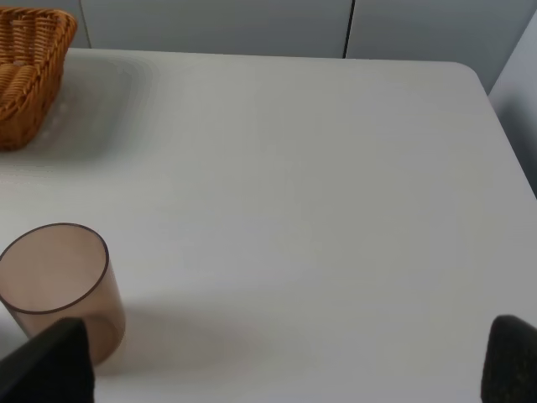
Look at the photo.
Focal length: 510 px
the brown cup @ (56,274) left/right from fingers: left by 14.9 cm
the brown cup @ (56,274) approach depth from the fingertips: 22.5 cm
